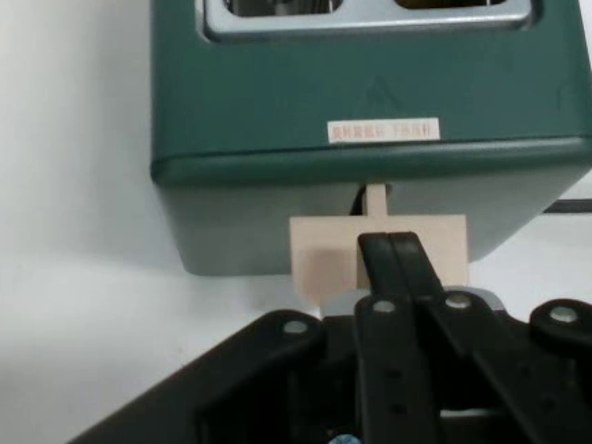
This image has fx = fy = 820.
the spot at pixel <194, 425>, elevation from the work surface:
0.25 m
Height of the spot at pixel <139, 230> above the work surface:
0.00 m
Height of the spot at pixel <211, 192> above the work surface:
0.15 m
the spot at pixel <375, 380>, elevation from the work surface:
0.24 m
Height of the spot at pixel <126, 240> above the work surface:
0.00 m
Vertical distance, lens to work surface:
0.37 m
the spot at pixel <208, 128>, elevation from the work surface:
0.16 m
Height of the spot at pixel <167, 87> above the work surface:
0.16 m
